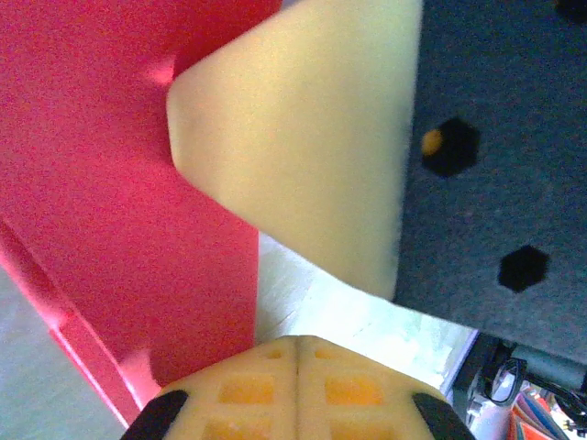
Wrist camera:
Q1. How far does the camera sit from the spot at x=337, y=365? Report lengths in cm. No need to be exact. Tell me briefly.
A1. From where the picture was taken, the spot at x=337, y=365 is about 7 cm away.

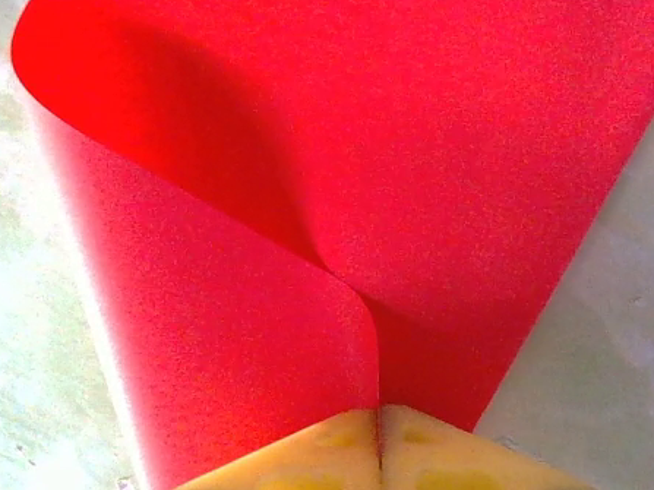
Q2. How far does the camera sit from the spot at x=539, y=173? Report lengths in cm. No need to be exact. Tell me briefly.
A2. From where the picture was taken, the spot at x=539, y=173 is about 8 cm away.

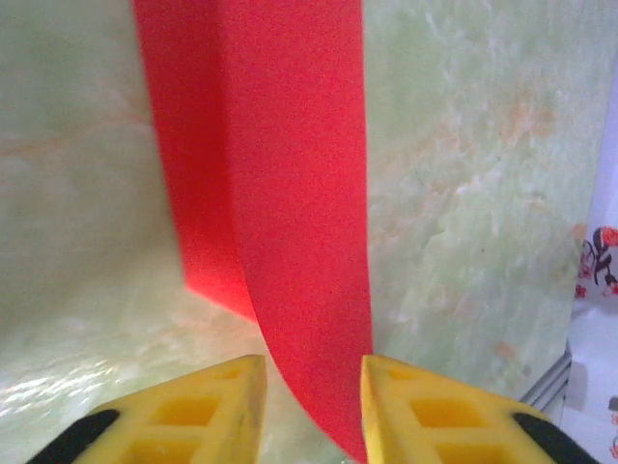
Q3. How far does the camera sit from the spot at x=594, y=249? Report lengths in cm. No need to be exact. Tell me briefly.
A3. From where the picture was taken, the spot at x=594, y=249 is about 57 cm away.

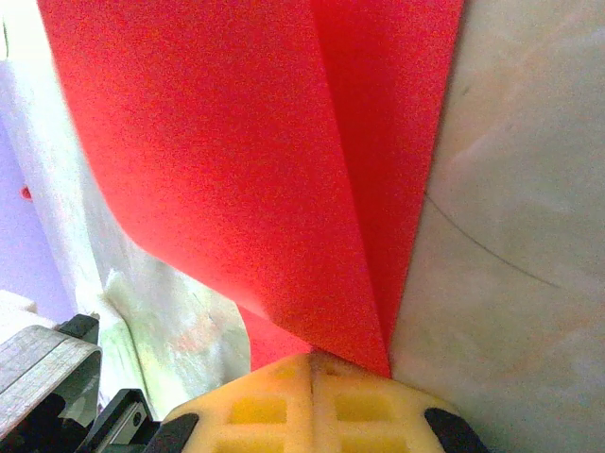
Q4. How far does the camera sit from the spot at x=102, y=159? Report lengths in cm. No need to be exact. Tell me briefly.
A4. From where the picture was taken, the spot at x=102, y=159 is about 12 cm away.

